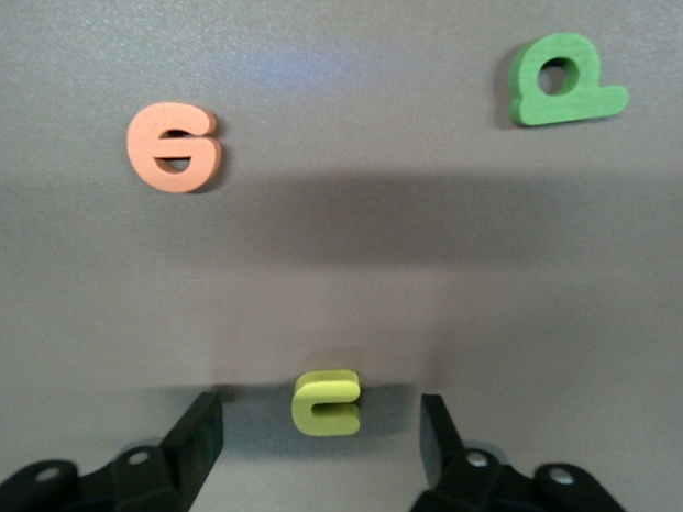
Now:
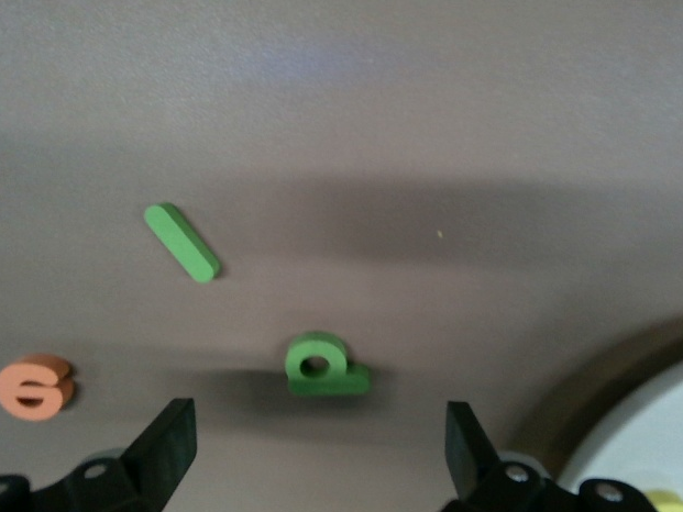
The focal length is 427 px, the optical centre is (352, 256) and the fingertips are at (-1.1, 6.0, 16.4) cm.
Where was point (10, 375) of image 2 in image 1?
[146, 122]
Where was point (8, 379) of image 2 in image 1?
[144, 129]
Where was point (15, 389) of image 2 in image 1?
[154, 144]
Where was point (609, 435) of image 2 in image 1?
out of view
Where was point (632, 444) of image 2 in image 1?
out of view
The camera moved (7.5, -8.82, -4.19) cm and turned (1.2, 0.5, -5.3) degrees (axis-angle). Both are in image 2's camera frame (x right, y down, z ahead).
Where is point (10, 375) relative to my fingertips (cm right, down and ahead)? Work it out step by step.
Same point in image 1: (146, 122)
Lens distortion: small
Without the rotation = (146, 122) rotated by (-1.2, -0.5, 5.3) degrees = (156, 113)
Disparity in y = 113 - 375 = -262 px
Pixels from centre = 113 - 256 = -143 px
Depth = (focal length * move down - pixels from centre * move ahead) / disparity = (427 * (-8.82) - (-143) * (-4.19)) / (-262) = (-3766.14 - 599.17) / (-262) = -4365.31 / (-262) = 16.7 cm
Right of the camera = (x - centre x) * depth / focal length = (10 - 352) * 16.7 / 427 = -13.4 cm
Down from the camera = (y - centre y) * depth / focal length = (375 - 256) * 16.7 / 427 = 4.7 cm
From the fingertips = (right, down, depth) - fingertips = (-13.4, 4.7, 16.7) - (-1.1, 6.0, 16.4) = (-12.3, -1.3, 0.3) cm
Between the fingers? no
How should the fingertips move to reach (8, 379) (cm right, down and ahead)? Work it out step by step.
Same point in image 1: (144, 129)
Lens distortion: small
Without the rotation = (144, 129) rotated by (-1.2, -0.5, 5.3) degrees = (153, 119)
Disparity in y = 119 - 379 = -260 px
Pixels from centre = 119 - 256 = -137 px
Depth = (focal length * move down - pixels from centre * move ahead) / disparity = (427 * (-8.82) - (-137) * (-4.19)) / (-260) = (-3766.14 - 574.03) / (-260) = -4340.17 / (-260) = 16.7 cm
Right of the camera ~ -13.6 cm
Down from the camera ~ 4.9 cm
From the fingertips = (right, down, depth) - fingertips = (-13.6, 4.9, 16.7) - (-1.1, 6.0, 16.4) = (-12.5, -1.1, 0.3) cm
Between the fingers? no
